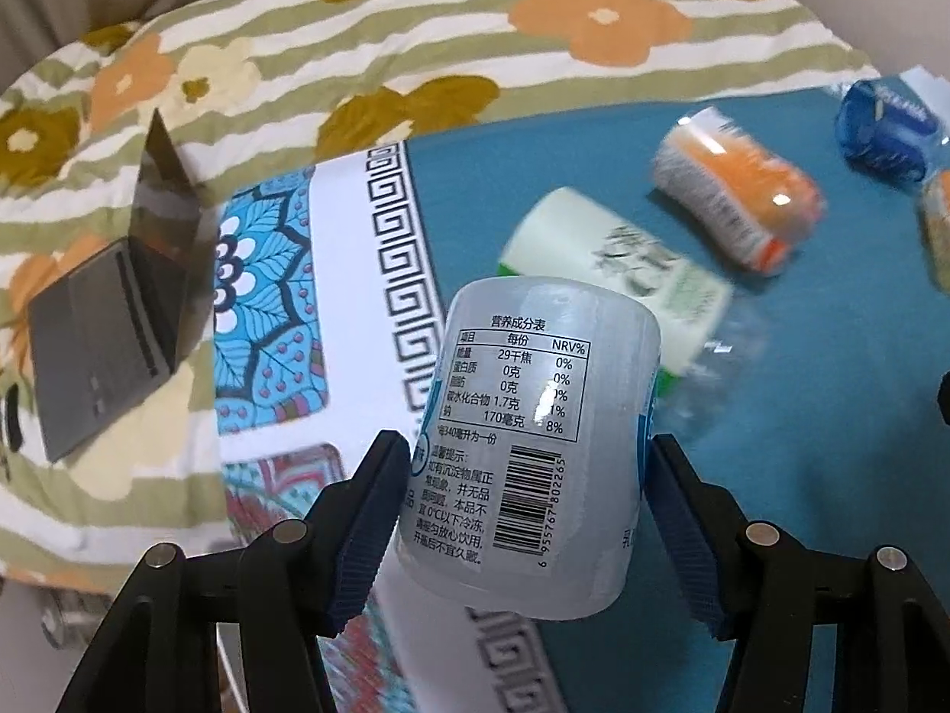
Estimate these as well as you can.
1. Does the frosted cup stretch wider than 5 inches?
(A) Yes
(B) No
B
2. The blue cloth seen at [835, 444] is how far from the camera?
(A) 8.1 inches
(B) 4.0 inches
(C) 16.3 inches
A
